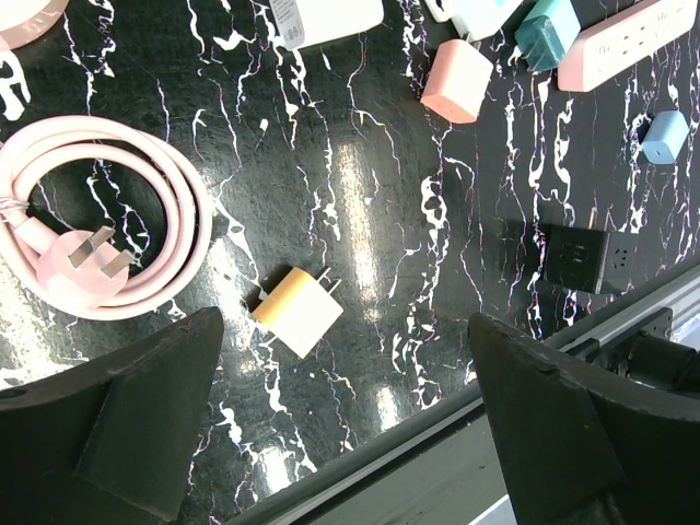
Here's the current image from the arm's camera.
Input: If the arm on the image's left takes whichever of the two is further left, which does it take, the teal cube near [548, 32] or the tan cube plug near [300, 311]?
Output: the tan cube plug
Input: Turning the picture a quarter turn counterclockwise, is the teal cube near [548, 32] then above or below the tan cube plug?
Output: above
